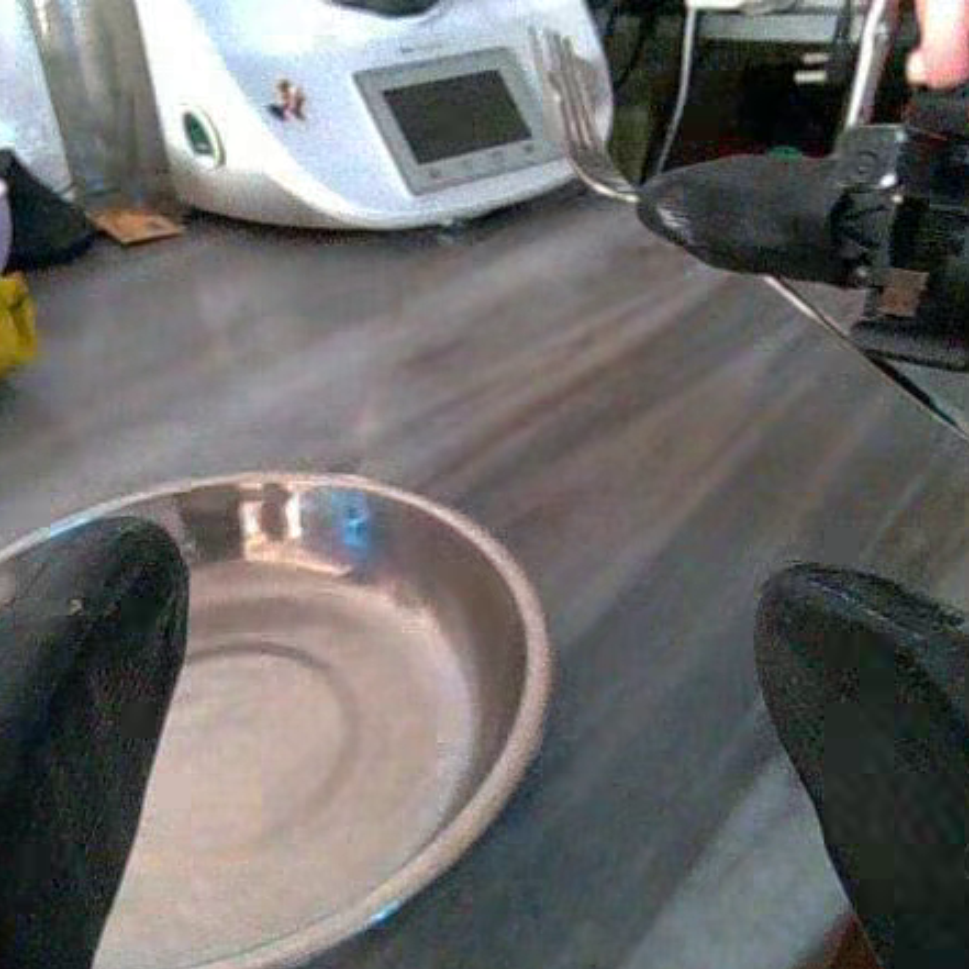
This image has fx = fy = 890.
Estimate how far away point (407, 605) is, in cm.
23.8
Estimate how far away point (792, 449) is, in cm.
31.1
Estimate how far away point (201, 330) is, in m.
0.45
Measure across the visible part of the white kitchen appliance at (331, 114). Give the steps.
Physical span ≈ 29.3 cm
Endpoints: (161, 114), (609, 114)
Span in pixels = 609 − 161 = 448 px
